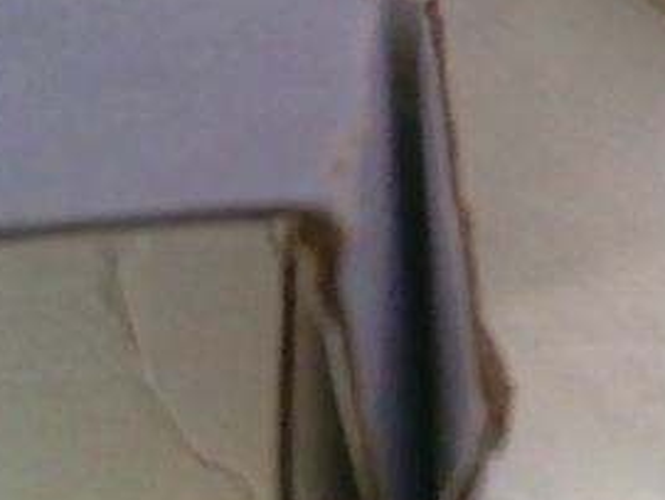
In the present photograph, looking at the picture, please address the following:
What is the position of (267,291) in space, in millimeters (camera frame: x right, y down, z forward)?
(-8, 5, 128)

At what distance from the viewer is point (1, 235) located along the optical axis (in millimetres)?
131

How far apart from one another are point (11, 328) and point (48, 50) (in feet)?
0.118

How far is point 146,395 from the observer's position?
0.130m

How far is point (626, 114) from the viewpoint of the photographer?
11.5 centimetres

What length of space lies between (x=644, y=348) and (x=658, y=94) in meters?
0.033

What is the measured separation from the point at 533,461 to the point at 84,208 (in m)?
0.068

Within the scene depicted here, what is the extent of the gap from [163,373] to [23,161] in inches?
1.30

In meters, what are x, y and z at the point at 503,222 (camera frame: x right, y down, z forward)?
(0.021, -0.003, 0.119)

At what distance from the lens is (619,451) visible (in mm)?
126

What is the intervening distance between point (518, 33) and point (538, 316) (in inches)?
1.40

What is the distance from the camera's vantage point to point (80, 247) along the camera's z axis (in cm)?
13.0

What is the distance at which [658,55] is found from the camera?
0.113 metres

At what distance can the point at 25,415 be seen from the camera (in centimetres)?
13.1

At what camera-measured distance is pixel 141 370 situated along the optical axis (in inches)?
5.09

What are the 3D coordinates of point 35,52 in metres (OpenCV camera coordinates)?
(-0.038, -0.025, 0.129)

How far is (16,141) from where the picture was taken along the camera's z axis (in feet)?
0.428

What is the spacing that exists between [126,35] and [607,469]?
8.5 centimetres
